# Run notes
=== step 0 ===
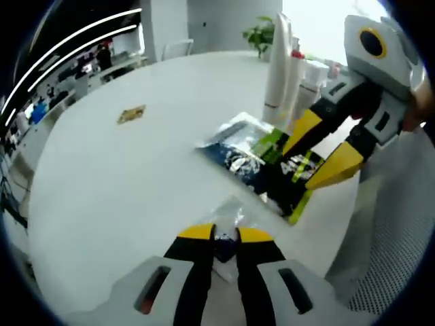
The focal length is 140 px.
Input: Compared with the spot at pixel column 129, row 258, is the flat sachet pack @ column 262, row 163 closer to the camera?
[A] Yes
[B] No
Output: [B] No
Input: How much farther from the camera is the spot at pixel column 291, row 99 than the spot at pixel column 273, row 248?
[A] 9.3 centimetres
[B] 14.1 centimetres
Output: [B] 14.1 centimetres
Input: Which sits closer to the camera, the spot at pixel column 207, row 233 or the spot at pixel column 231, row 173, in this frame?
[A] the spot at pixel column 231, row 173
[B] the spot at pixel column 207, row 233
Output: [B] the spot at pixel column 207, row 233
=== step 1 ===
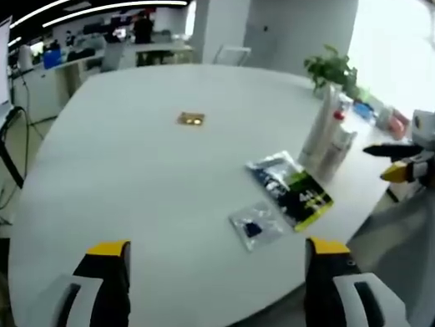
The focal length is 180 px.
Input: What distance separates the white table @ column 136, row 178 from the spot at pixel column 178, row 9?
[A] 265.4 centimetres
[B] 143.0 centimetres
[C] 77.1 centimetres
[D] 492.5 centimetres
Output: [D] 492.5 centimetres
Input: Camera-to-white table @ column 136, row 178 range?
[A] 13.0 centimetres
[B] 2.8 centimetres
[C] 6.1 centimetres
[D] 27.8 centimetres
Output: [D] 27.8 centimetres
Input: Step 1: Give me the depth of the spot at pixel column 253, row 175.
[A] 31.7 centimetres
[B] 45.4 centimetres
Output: [A] 31.7 centimetres
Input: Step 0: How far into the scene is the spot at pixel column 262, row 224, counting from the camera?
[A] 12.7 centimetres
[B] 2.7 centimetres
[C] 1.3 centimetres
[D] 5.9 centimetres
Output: [A] 12.7 centimetres
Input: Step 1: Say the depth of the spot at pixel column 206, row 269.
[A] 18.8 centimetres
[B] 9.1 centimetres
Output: [A] 18.8 centimetres
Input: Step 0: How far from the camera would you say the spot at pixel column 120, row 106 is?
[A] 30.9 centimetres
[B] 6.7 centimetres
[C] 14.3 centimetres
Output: [A] 30.9 centimetres
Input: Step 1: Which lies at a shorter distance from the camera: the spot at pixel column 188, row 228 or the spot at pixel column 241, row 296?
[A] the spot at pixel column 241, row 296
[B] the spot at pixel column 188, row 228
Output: [A] the spot at pixel column 241, row 296
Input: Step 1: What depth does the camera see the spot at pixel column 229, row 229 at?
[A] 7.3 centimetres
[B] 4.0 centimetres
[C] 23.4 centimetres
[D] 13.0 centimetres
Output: [C] 23.4 centimetres
